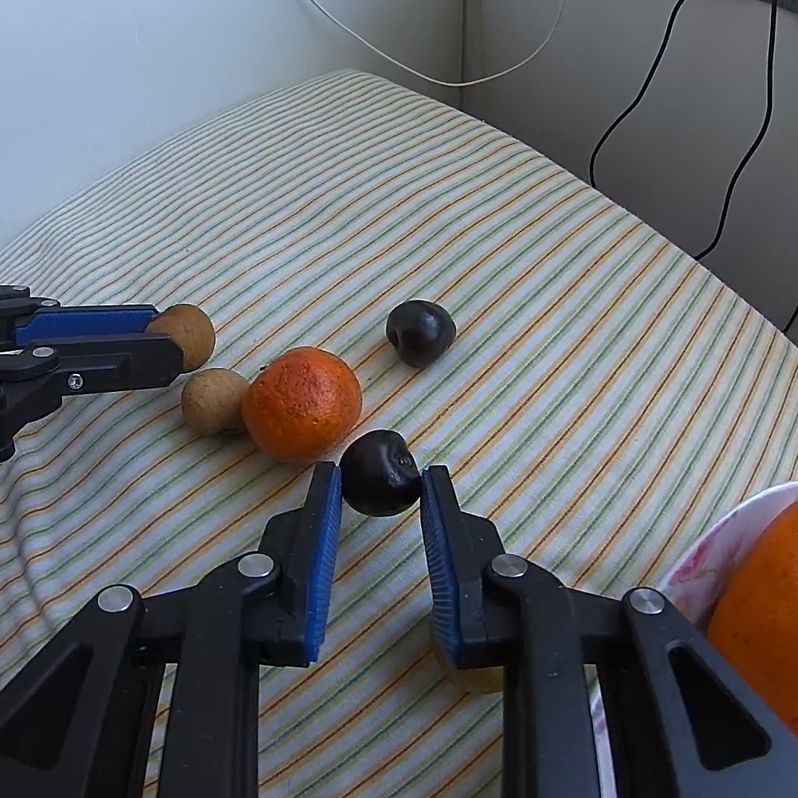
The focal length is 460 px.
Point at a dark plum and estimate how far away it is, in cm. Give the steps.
Pixel: (380, 473)
Opposite edges: (376, 430), (384, 516)
Size in pixels = √((384 - 376)² + (516 - 430)²) = 86 px
Actual size ≈ 2.3 cm
Depth = focal length × actual size / size in pixels = 460 × 2.3 / 86 = 12.3 cm
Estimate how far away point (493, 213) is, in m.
0.212
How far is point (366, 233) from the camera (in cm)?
21.2
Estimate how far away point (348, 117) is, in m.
0.277
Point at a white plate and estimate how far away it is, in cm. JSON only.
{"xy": [702, 554], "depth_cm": 9.4}
